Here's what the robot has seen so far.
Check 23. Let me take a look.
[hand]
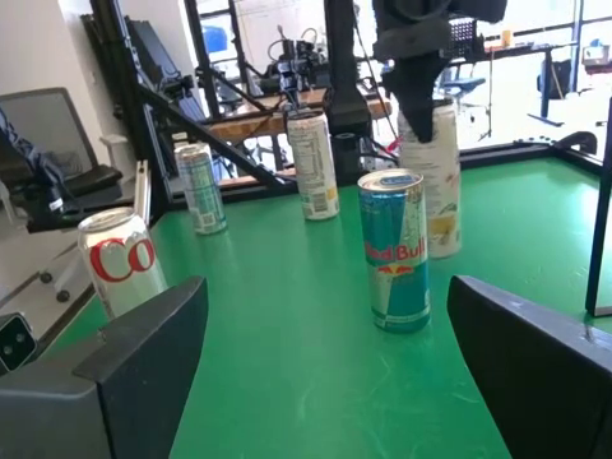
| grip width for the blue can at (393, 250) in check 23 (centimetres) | 5 |
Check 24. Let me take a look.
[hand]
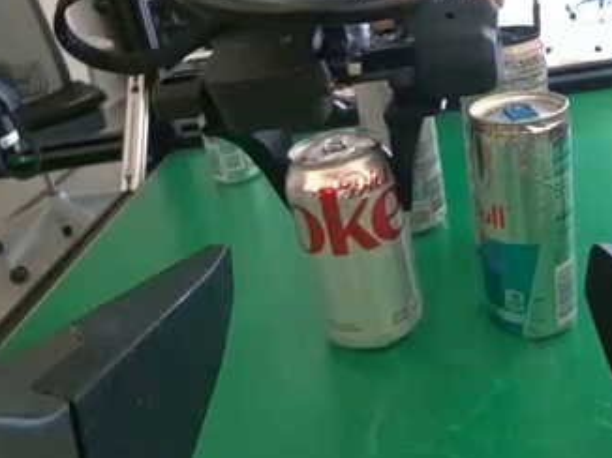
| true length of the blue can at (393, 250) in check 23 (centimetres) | 14 |
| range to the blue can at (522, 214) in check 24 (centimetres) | 33 |
